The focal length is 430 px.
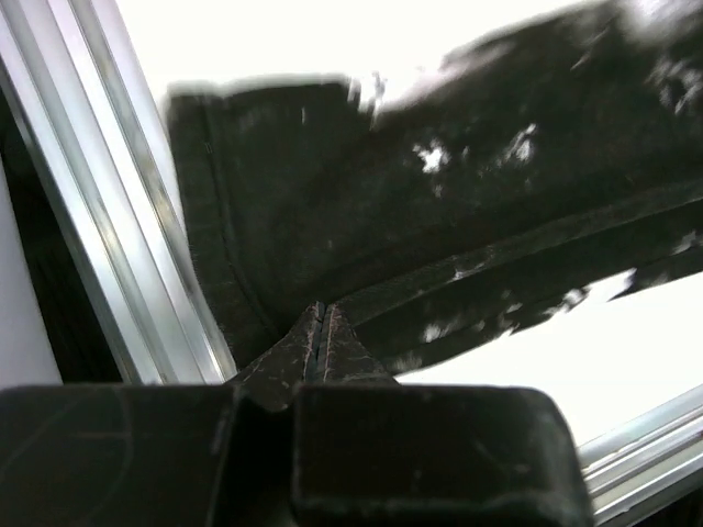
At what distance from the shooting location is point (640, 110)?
0.26 metres

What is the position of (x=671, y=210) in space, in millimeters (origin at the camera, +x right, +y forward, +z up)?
(210, 272, 37)

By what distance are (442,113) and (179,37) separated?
0.461ft

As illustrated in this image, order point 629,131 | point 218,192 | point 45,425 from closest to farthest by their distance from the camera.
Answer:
point 45,425 → point 218,192 → point 629,131

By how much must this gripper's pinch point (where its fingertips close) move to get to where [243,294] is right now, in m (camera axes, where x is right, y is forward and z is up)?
(-0.046, 0.073, 0.003)

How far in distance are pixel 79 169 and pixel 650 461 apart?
0.39 meters

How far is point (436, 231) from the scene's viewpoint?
24.7 centimetres

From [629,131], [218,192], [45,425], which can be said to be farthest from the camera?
[629,131]

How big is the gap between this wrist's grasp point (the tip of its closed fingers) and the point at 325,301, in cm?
8.5

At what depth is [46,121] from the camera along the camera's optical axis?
0.657 feet

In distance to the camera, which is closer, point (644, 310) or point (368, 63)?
point (368, 63)

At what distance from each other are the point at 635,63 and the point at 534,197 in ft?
0.34

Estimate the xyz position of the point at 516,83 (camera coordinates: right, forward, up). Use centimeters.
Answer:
(10.0, 24.5, 10.5)

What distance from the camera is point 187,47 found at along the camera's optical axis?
209mm

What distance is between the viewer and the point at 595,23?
25.1 cm

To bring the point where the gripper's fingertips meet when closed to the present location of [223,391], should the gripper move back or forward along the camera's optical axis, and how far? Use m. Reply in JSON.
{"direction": "back", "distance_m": 0.109}

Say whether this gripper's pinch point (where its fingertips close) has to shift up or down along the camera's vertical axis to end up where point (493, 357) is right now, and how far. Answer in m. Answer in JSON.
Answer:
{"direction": "down", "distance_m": 0.038}

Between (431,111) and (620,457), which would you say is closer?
(431,111)

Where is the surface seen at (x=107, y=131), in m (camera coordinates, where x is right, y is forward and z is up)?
(-0.114, 0.205, 0.066)

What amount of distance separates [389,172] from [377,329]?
3.44 inches

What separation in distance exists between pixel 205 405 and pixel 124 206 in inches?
8.13

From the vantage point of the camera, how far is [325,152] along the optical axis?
8.96 inches

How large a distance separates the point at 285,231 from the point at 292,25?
105 mm

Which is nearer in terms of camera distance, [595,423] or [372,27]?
[372,27]

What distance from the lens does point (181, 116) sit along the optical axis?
21.2 cm

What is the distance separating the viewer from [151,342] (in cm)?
23.5

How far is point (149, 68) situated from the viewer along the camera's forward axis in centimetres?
20.6
